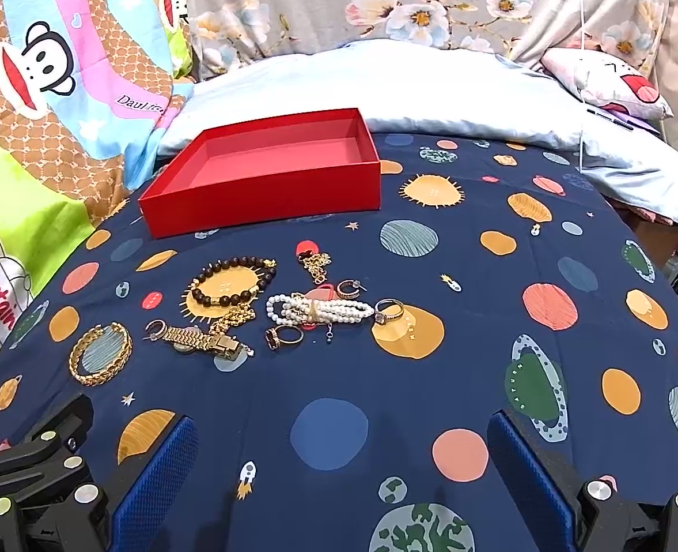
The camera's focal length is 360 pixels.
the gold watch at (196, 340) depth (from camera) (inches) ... 9
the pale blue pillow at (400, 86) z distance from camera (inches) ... 27
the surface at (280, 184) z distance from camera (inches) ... 12
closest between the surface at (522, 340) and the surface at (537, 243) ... surface at (522, 340)
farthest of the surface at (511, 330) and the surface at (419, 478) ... surface at (511, 330)
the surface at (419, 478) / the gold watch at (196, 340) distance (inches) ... 7
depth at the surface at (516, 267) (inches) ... 11
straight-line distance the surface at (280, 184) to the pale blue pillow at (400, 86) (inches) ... 21
